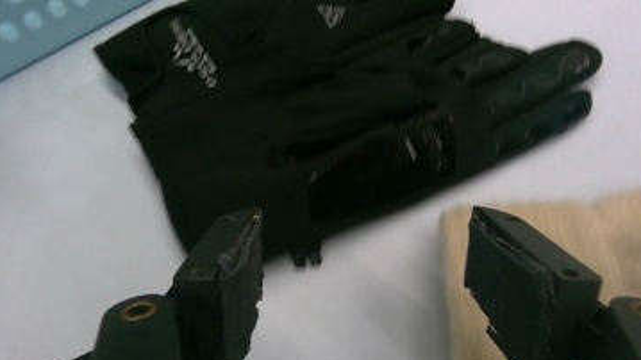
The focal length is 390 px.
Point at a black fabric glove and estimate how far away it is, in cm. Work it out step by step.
Position in the image: (325, 139)
Edges: (151, 160), (567, 125)
Size in the image = sqrt((567 - 151)**2 + (160 - 125)**2) = 417 px
Physical size ~ 19.5 cm
Depth = focal length * physical size / size in the image = 390 * 19.5 / 417 = 18.2 cm
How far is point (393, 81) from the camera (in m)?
0.186
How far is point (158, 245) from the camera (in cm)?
16.8
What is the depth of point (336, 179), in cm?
16.1
